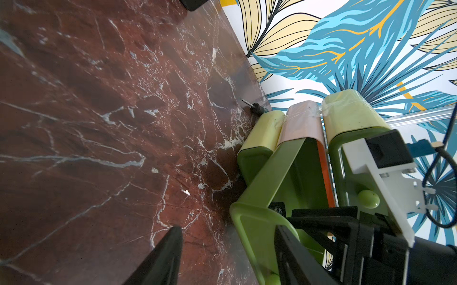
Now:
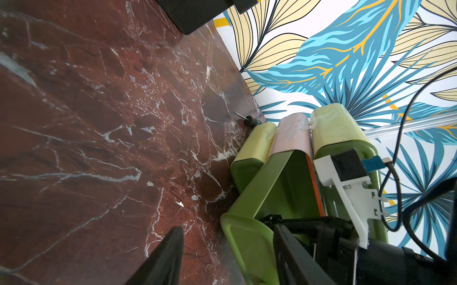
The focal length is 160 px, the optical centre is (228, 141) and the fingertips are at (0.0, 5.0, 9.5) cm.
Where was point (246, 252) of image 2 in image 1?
[254, 242]
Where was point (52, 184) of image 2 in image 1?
[47, 167]
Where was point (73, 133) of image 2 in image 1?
[69, 112]
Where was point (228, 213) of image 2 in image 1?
[239, 202]
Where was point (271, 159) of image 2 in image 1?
[282, 148]
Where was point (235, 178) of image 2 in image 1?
[241, 167]
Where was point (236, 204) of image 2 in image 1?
[246, 193]
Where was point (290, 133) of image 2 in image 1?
[300, 120]
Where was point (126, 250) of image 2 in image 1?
[131, 240]
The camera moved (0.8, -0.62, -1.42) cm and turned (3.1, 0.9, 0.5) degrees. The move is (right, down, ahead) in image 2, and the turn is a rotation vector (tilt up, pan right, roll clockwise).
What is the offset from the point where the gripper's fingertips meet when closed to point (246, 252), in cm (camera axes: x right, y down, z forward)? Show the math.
Same point in image 1: (254, 242)
Lens distortion: small
Corrected for the turn = (254, 242) rotated by (-3.1, -0.9, -0.5) degrees = (253, 254)
Shift in x = 253 - 246 = 7 px, too small to triangulate
Depth by eye: about 17.8 cm
Right of the camera: about 2.0 cm
Down from the camera: about 11.6 cm
From the fingertips = (right, down, depth) - fingertips = (2.0, 11.6, 17.8) - (0.0, 5.0, 9.5) = (2.0, 6.6, 8.3) cm
Is that point where the fingertips would close? no
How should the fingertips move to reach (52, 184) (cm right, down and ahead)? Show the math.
Same point in image 1: (47, 167)
Lens distortion: small
Corrected for the turn = (47, 167) rotated by (-3.1, -0.9, -0.5) degrees = (39, 178)
Shift in x = 39 - 52 = -13 px
Pixels from centre = 39 - 228 = -189 px
Depth = (focal length * move right - pixels from centre * move ahead) / shift = (160 * 0.8 - (-189) * (-1.42)) / (-13) = (128 - 268.38) / (-13) = -140.38 / (-13) = 10.8 cm
Right of the camera: about -11.9 cm
Down from the camera: about 2.7 cm
From the fingertips = (right, down, depth) - fingertips = (-11.9, 2.7, 10.8) - (0.0, 5.0, 9.5) = (-11.9, -2.3, 1.3) cm
Is that point where the fingertips would close? no
